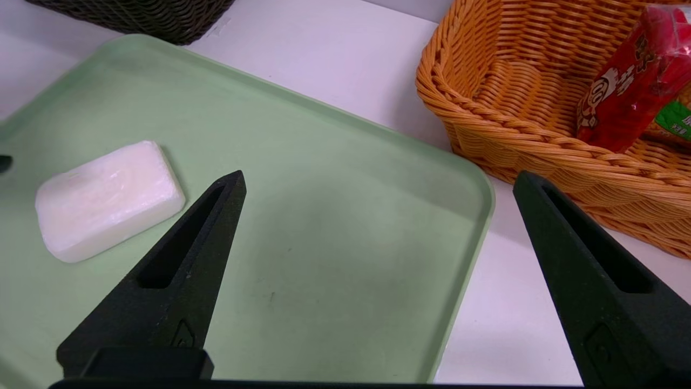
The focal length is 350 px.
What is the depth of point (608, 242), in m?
0.081
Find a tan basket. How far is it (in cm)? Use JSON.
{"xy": [516, 53], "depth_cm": 31.8}
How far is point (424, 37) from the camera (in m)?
0.356
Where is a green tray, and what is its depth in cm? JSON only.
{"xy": [370, 206], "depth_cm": 26.1}
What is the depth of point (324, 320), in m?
0.222
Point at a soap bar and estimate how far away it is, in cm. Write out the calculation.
Pixel: (101, 201)
Edges: (88, 162), (124, 240)
Apparent span = √((124 - 88)² + (240 - 162)²) = 86 px
Real span ≈ 6.1 cm
Distance = focal length × real span / apparent span = 350 × 6.1 / 86 = 24.8 cm
